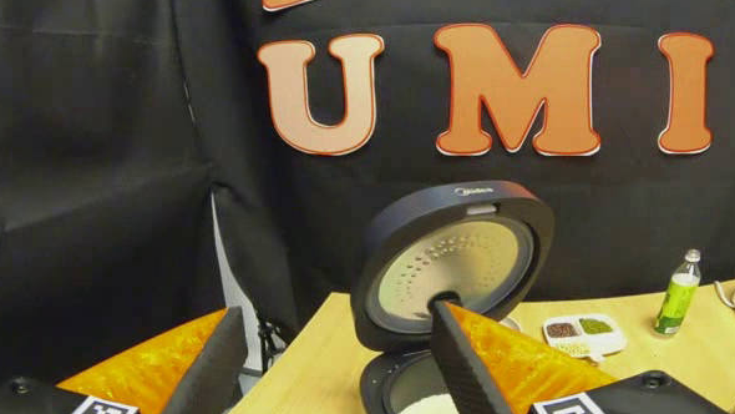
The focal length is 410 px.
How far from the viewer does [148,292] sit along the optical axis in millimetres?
832

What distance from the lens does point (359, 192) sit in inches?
37.72

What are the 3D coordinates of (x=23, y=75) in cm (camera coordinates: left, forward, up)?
(62.1, 48.1, 23.8)

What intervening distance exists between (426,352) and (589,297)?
1.921 feet

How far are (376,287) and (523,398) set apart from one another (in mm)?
326

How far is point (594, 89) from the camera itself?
27.84 inches

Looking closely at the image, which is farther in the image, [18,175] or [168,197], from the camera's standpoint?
[168,197]

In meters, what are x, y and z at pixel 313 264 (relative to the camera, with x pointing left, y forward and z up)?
(0.153, 1.135, -0.193)

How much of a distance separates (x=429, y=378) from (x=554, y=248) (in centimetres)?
49.7

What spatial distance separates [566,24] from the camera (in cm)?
67.9

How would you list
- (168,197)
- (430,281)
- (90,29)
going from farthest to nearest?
(168,197), (90,29), (430,281)

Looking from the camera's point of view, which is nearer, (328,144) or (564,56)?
(564,56)

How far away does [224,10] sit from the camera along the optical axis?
0.92 meters

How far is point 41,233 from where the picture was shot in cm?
53.7

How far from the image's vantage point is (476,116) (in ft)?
2.62

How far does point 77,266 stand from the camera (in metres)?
0.62

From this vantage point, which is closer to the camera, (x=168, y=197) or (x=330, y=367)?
(x=330, y=367)

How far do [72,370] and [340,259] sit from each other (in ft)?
2.41

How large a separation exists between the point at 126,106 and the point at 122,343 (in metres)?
0.62

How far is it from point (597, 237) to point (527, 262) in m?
0.48

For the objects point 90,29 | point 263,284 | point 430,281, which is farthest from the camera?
point 263,284

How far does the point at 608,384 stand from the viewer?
0.08 metres

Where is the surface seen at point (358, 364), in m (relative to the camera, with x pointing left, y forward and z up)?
(0.011, 0.704, -0.342)
